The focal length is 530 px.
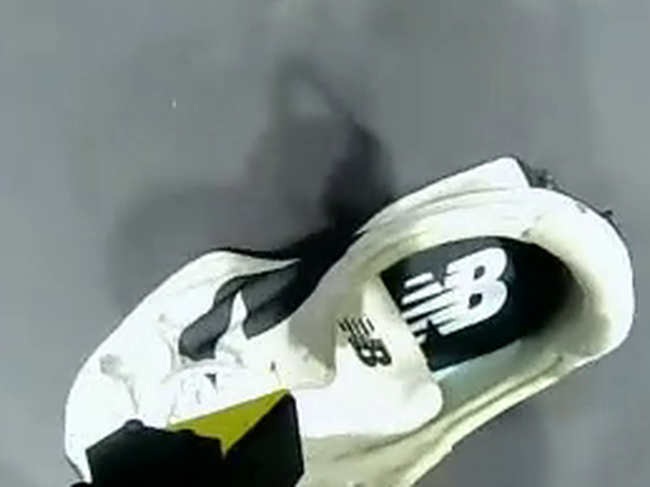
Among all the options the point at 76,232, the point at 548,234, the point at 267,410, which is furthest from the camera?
the point at 76,232

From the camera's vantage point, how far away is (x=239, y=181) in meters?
0.268

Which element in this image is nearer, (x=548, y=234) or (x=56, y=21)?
(x=548, y=234)

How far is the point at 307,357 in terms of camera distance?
178 mm

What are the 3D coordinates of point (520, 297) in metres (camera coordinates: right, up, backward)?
(0.083, -0.024, -0.217)

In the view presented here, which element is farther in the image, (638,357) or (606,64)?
(638,357)

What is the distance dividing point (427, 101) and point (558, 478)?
229 millimetres

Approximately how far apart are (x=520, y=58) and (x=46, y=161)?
0.885 feet

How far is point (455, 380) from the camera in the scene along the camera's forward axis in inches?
8.20

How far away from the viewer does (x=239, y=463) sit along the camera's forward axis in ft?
0.296

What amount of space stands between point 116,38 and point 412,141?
175mm

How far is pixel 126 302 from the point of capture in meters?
0.285

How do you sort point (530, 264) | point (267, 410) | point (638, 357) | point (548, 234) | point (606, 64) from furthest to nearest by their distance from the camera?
point (638, 357) → point (606, 64) → point (530, 264) → point (548, 234) → point (267, 410)

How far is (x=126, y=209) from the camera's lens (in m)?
0.278

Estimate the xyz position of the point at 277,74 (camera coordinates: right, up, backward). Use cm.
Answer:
(-2.7, 8.3, -25.8)

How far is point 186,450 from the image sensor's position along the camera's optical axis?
0.084m

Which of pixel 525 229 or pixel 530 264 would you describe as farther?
pixel 530 264

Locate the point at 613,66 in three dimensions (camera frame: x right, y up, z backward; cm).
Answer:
(14.6, 9.4, -23.6)

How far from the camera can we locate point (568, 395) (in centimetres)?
26.5

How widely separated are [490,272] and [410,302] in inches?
1.46

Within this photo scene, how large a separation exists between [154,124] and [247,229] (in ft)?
0.247

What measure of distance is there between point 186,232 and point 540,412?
214 millimetres

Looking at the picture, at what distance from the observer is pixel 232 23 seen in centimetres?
25.8
